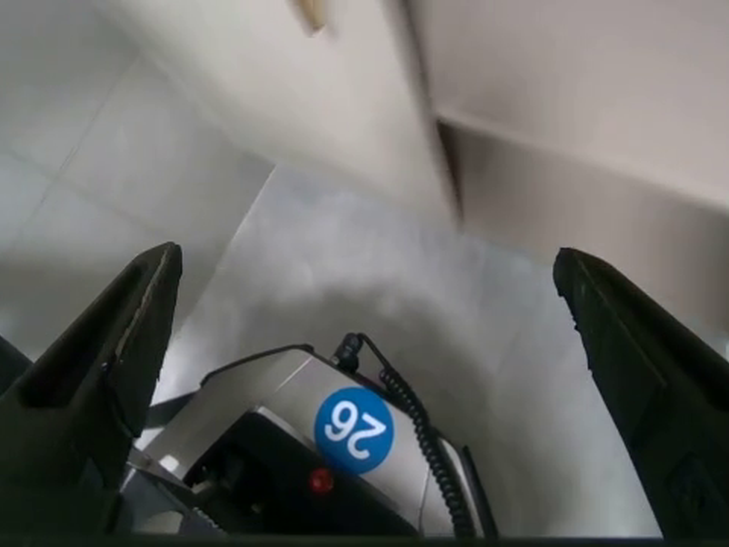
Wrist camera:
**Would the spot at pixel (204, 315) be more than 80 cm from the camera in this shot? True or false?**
True

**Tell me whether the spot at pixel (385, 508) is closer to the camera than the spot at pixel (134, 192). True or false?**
True

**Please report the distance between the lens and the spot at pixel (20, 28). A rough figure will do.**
58 cm

